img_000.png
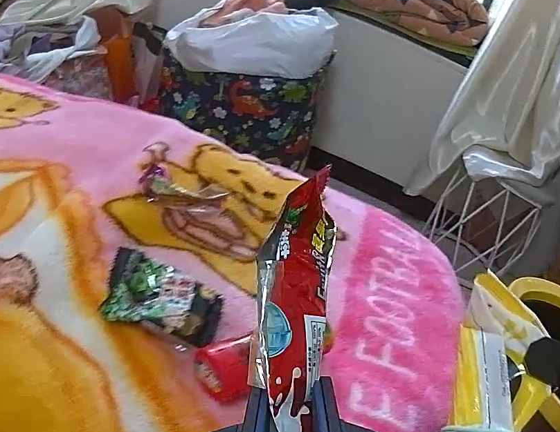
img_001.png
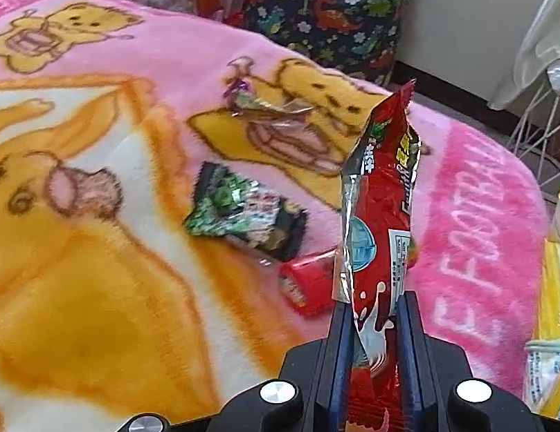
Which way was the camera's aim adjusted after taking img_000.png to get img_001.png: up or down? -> down
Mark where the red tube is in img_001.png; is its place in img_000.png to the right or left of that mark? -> left
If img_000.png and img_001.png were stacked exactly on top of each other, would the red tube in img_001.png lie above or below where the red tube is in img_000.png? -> above
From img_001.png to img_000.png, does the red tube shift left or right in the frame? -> left
